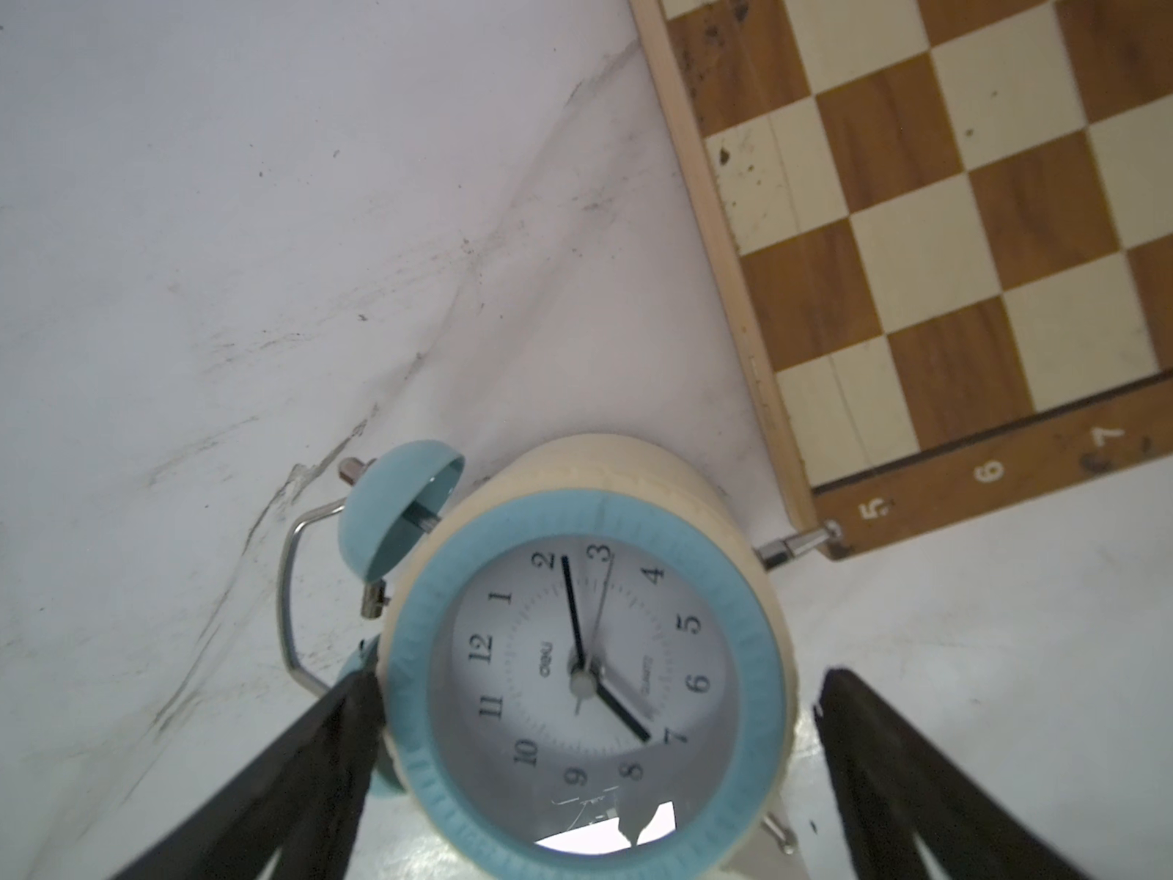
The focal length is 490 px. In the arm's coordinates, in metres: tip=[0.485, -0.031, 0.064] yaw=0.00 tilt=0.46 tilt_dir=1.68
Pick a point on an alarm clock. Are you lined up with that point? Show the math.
Alarm clock: pixel (590, 669)
Where the gripper would land: (603, 684)
Error right in the image: about -0.002 m
Error up in the image: about 0.003 m
Image right, in the arm's axes = (cos(yaw), sin(yaw)) = (cos(0.00), sin(0.00)) = (1.000, 0.000)
Image up, in the arm's axes = (-sin(yaw), cos(yaw)) = (0.000, 1.000)
Move = error right * image right + error up * image up = -0.002 * (1.000, 0.000) + 0.003 * (0.000, 1.000) = (-0.002, 0.003) m
Target = tip + move = (0.485, -0.031) + (-0.002, 0.003) = (0.483, -0.028) m
Length of the move = sqrt((-0.002)^2 + 0.003^2) = 0.004 m
Lined up (within 0.02 m)? 0.004 < 0.02, so yes
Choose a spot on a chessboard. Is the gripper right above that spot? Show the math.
Chessboard: pixel (979, 229)
Where the gripper would land: (603, 684)
Error right in the image: about 0.085 m
Error up in the image: about 0.092 m
Image right, in the arm's axes = (cos(yaw), sin(yaw)) = (cos(0.00), sin(0.00)) = (1.000, 0.000)
Image up, in the arm's axes = (-sin(yaw), cos(yaw)) = (0.000, 1.000)
Move = error right * image right + error up * image up = 0.085 * (1.000, 0.000) + 0.092 * (0.000, 1.000) = (0.085, 0.092) m
Target = tip + move = (0.485, -0.031) + (0.085, 0.092) = (0.570, 0.061) m
Length of the move = sqrt(0.085^2 + 0.092^2) = 0.125 m
Lined up (within 0.02 m)? 0.125 >= 0.02, so no
